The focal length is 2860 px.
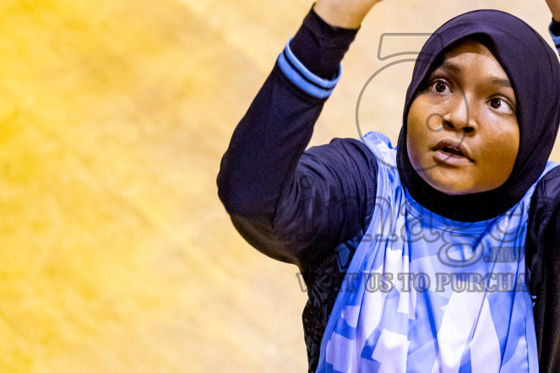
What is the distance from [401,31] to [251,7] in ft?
1.18

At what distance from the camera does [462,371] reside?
138 inches

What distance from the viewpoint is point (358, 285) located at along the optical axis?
3.55m

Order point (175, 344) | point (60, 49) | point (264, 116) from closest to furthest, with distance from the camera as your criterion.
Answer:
point (264, 116), point (175, 344), point (60, 49)

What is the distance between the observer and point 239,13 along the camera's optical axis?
648 cm

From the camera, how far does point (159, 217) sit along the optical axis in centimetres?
573

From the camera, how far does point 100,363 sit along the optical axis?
526 cm

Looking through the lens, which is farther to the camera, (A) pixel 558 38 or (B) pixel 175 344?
(B) pixel 175 344

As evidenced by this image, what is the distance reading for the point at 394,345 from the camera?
3491 mm

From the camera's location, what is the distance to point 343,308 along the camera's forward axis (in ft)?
11.7

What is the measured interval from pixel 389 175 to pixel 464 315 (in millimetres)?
226

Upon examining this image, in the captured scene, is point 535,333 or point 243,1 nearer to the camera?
point 535,333

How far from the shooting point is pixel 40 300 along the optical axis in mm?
5439

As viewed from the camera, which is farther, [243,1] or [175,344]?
[243,1]

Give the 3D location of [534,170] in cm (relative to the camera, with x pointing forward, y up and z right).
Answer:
(359, 2, 32)

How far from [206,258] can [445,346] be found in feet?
7.02

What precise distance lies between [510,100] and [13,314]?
207cm

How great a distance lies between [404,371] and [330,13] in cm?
51

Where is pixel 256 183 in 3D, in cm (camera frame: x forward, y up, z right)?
(321, 0, -3)

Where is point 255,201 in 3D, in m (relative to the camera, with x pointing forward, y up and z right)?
(3.23, -0.02, -0.03)

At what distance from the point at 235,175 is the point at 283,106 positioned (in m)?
0.10

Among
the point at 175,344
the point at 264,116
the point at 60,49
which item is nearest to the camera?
the point at 264,116

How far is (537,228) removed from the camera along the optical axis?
3.59 metres
